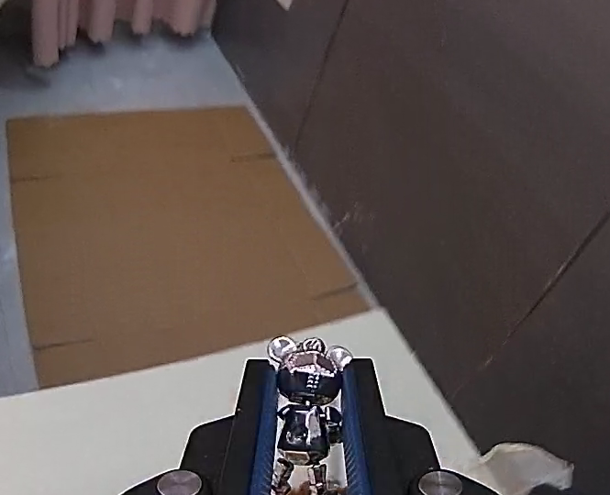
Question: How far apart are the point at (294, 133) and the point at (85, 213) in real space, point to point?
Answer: 576mm

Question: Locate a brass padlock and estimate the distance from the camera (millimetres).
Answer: No brass padlock in view, so I can't say.

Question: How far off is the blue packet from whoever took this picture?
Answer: I can't answer that: there isn't a blue packet in the photo.

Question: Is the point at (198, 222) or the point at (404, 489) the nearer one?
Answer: The point at (404, 489)

